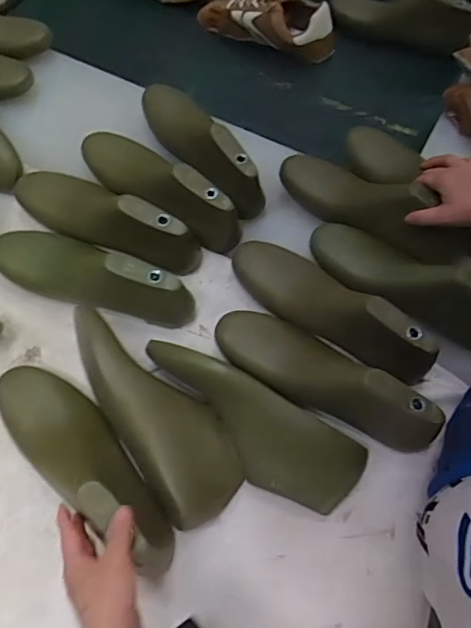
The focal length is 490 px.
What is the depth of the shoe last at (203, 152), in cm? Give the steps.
Opposite edges: (144, 90), (265, 203)
True size ≈ 23.7 cm
Size in the image = √((265 − 144)² + (203 − 90)²) = 166 px
Distance = focal length × true size ÷ size in the image = 490 × 23.7 ÷ 166 = 70.0 cm
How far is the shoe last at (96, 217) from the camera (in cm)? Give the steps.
Opposite edges: (14, 187), (202, 253)
True size ≈ 26.2 cm
Size in the image = √((202 − 14)² + (253 − 187)²) = 199 px
Distance = focal length × true size ÷ size in the image = 490 × 26.2 ÷ 199 = 64.5 cm
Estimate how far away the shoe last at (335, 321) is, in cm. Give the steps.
Opposite edges: (233, 253), (435, 362)
True size ≈ 27.9 cm
Size in the image = √((435 − 233)² + (362 − 253)²) = 230 px
Distance = focal length × true size ÷ size in the image = 490 × 27.9 ÷ 230 = 59.4 cm
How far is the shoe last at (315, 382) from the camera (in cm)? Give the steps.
Opposite edges: (215, 326), (437, 436)
True size ≈ 28.6 cm
Size in the image = √((437 − 215)² + (436 − 326)²) = 248 px
Distance = focal length × true size ÷ size in the image = 490 × 28.6 ÷ 248 = 56.5 cm
